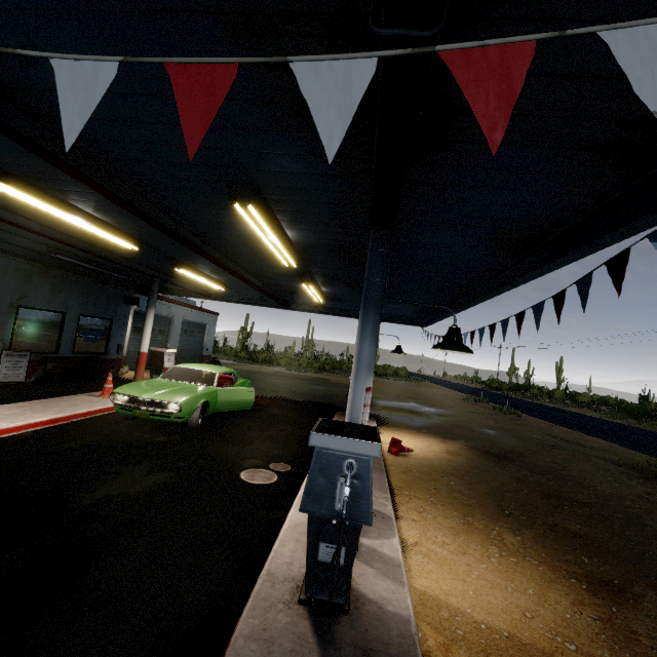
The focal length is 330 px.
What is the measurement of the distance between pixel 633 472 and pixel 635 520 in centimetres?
474

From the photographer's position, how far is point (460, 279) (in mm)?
6828

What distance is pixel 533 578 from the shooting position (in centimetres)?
400

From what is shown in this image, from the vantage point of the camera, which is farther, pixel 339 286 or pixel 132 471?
pixel 339 286

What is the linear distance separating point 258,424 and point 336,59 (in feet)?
31.8

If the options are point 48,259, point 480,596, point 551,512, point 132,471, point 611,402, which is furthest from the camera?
point 611,402

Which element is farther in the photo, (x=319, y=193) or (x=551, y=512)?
(x=551, y=512)

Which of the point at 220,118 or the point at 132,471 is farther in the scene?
the point at 132,471

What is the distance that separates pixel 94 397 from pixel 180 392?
341 centimetres

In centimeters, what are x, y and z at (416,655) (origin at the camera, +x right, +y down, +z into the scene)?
(69, 257, 258)

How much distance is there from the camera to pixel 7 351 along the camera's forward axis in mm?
10047

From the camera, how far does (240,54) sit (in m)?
2.15

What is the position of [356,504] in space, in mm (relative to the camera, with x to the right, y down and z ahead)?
(244, 1524, 2844)

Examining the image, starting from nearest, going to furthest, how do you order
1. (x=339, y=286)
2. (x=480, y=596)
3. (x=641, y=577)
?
(x=480, y=596), (x=641, y=577), (x=339, y=286)

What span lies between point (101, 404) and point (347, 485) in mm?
8660

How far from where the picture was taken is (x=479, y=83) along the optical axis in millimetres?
1091

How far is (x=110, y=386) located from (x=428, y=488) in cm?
917

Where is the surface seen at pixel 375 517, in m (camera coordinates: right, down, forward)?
(0.67, 2.71, 4.70)

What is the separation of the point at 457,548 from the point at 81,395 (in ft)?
33.6

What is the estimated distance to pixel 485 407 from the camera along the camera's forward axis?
22828 mm

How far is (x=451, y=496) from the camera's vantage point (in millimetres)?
6254

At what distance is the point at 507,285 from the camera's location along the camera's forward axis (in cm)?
568

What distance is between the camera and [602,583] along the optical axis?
13.1 ft
